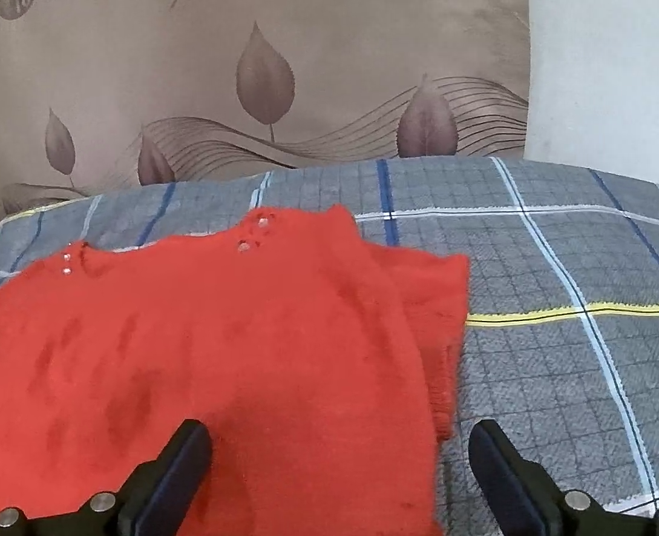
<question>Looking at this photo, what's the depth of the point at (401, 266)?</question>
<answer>It's roughly 0.189 m from the lens.</answer>
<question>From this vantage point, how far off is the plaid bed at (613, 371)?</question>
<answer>Depth: 0.140 m.</answer>
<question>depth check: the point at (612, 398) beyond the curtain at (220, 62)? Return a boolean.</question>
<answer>False</answer>
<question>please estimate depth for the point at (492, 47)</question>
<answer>About 0.259 m from the camera.</answer>
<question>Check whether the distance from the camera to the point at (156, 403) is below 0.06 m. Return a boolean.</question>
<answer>False</answer>
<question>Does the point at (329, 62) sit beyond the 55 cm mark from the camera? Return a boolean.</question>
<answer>False</answer>
